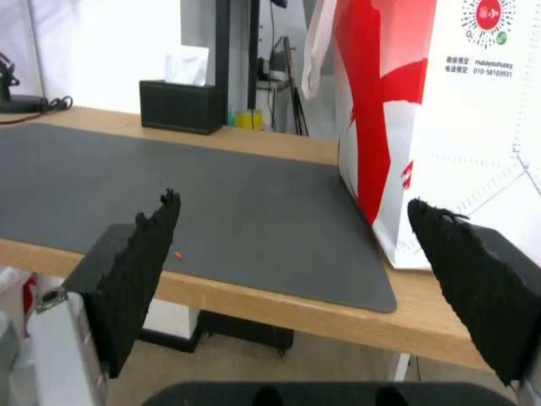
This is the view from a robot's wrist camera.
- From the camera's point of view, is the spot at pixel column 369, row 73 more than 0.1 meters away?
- Yes
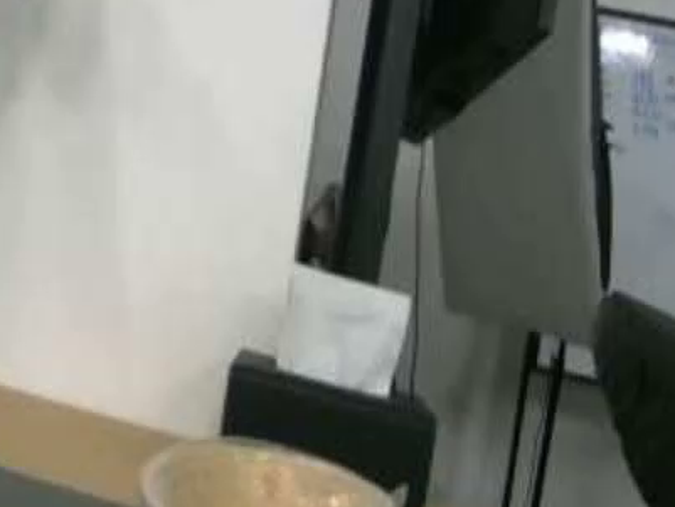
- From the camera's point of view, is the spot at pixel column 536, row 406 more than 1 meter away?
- Yes
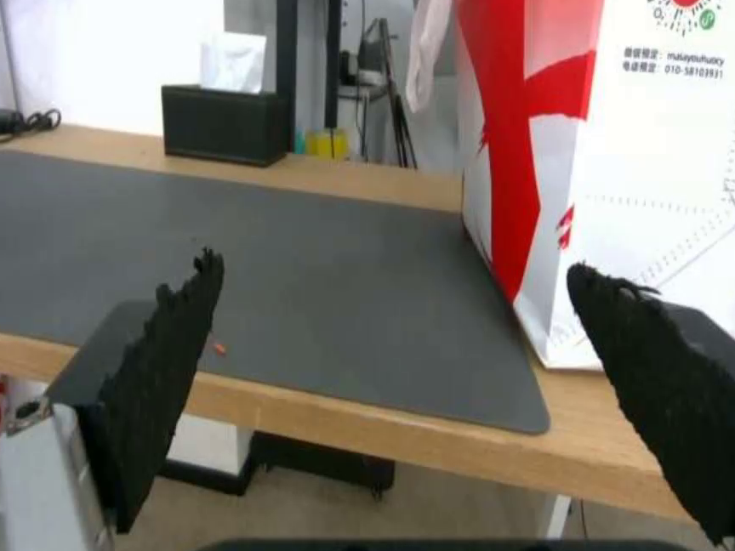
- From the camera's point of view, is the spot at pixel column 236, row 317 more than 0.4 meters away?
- No
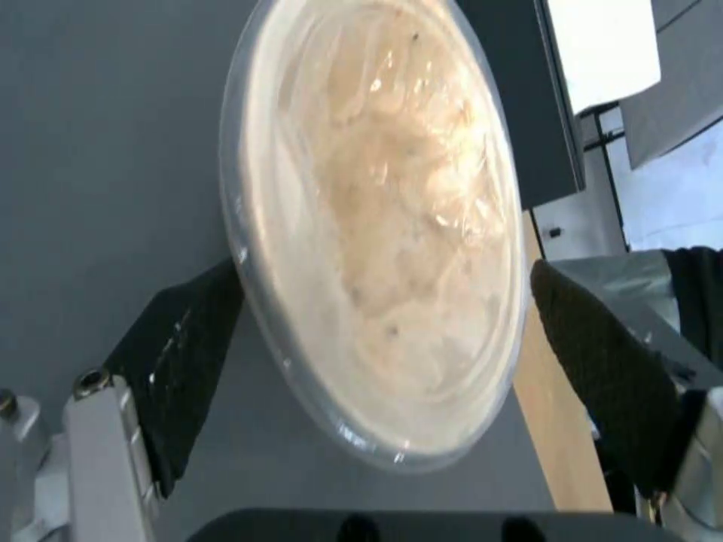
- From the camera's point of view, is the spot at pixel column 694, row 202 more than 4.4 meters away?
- No
